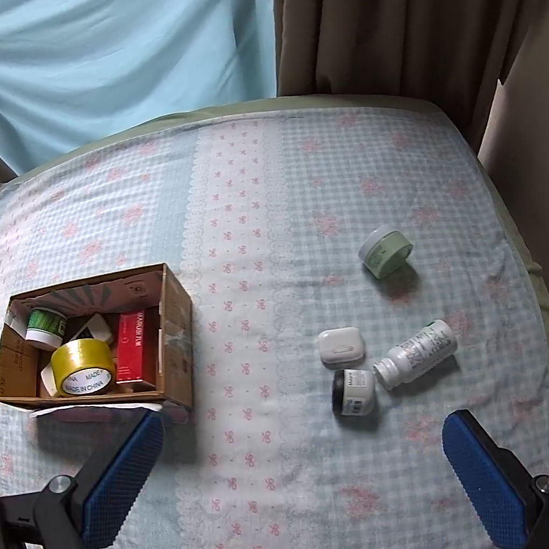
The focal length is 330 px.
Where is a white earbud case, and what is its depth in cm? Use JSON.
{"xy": [342, 346], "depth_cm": 42.1}
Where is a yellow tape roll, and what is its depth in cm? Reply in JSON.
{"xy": [82, 367], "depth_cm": 35.1}
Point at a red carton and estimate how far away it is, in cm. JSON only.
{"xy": [132, 347], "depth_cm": 39.6}
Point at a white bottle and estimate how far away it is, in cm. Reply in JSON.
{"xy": [417, 354], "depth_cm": 38.3}
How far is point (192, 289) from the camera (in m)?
0.473
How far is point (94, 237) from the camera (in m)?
0.526
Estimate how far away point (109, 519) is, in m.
0.071
